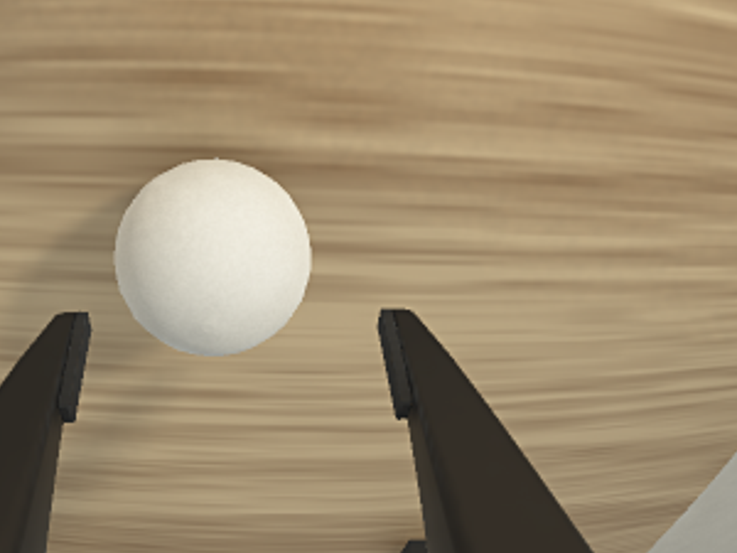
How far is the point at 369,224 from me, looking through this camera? 177 millimeters
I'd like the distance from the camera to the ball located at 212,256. 129 millimeters
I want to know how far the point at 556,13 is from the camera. 145 millimeters
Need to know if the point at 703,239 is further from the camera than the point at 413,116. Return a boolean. true
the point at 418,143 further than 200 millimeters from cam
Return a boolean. false
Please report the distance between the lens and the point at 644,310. 216 millimeters
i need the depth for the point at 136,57 138 millimeters
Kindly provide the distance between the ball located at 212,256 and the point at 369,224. 57 millimeters
